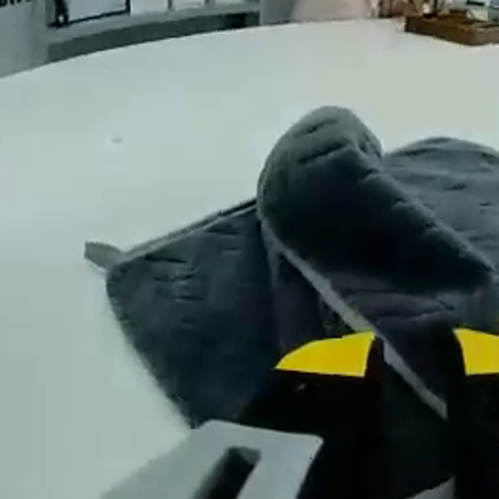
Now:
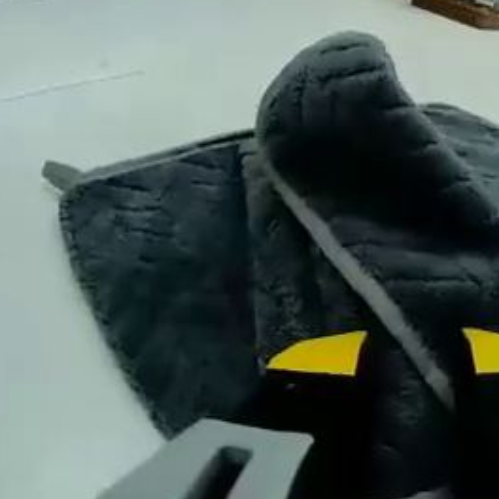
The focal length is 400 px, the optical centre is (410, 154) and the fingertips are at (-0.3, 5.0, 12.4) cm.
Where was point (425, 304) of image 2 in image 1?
[410, 337]
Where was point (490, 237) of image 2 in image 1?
[462, 272]
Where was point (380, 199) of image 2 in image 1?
[364, 253]
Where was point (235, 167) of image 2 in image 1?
[255, 230]
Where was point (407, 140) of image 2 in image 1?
[379, 201]
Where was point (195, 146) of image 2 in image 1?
[218, 216]
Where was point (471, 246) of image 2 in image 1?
[446, 283]
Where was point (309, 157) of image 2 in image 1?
[301, 227]
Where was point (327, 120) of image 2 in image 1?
[309, 195]
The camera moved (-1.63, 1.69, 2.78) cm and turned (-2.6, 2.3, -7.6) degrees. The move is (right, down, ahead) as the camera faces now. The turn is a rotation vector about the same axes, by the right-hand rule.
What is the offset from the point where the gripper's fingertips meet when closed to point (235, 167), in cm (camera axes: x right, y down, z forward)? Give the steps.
Same point in image 1: (255, 230)
Lens distortion: too large to triangulate
Depth by eye ≈ 21.0 cm
Right of the camera ≈ -9.8 cm
Down from the camera ≈ 0.7 cm
From the fingertips = (right, down, depth) − fingertips = (-9.8, 0.7, 21.0) − (-0.3, 5.0, 12.4) = (-9.5, -4.3, 8.6) cm
If I closed now, would that point be between the fingertips? no
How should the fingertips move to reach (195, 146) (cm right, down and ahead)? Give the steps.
Same point in image 1: (218, 216)
Lens distortion: too large to triangulate
Depth by eye ≈ 21.3 cm
Right of the camera ≈ -12.7 cm
Down from the camera ≈ -0.5 cm
From the fingertips = (right, down, depth) − fingertips = (-12.7, -0.5, 21.3) − (-0.3, 5.0, 12.4) = (-12.4, -5.5, 8.9) cm
If I closed now, would that point be between the fingertips? no
